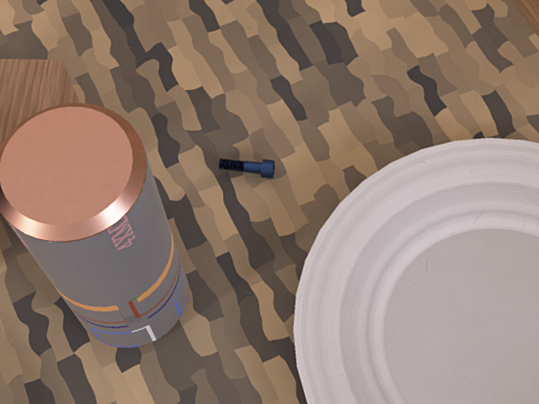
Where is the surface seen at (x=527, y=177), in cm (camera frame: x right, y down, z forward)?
(12.3, -1.2, 42.6)

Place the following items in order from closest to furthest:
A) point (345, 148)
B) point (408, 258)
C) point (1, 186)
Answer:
point (1, 186) → point (408, 258) → point (345, 148)

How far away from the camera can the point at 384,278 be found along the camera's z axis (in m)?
0.414

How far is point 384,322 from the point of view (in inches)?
16.03

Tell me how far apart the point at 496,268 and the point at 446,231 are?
0.029 meters

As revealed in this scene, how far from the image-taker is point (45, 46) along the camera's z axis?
0.483 metres

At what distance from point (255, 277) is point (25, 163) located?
152 mm

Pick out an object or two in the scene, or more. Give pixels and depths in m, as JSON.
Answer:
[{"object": "can", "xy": [94, 220], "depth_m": 0.291}]

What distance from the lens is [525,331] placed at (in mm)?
404

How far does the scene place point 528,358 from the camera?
398mm

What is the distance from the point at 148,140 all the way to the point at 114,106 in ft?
0.092

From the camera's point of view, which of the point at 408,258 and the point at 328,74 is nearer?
the point at 408,258

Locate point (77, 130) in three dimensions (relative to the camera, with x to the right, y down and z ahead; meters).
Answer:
(-0.066, -0.025, 0.305)

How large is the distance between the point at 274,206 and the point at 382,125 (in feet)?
0.235

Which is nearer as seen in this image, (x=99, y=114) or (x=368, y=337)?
(x=99, y=114)

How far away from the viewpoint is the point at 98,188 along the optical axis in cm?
29.5

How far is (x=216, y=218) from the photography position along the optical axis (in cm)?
43.6

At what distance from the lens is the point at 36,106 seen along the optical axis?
0.406 metres
